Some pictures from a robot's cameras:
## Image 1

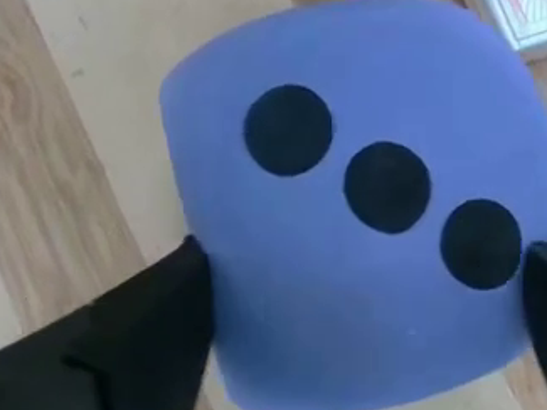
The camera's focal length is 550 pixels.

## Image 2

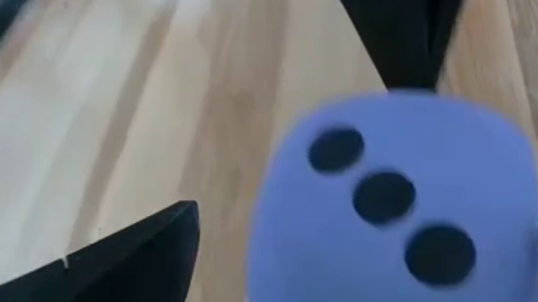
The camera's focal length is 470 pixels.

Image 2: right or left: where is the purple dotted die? right
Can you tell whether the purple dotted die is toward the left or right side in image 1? right
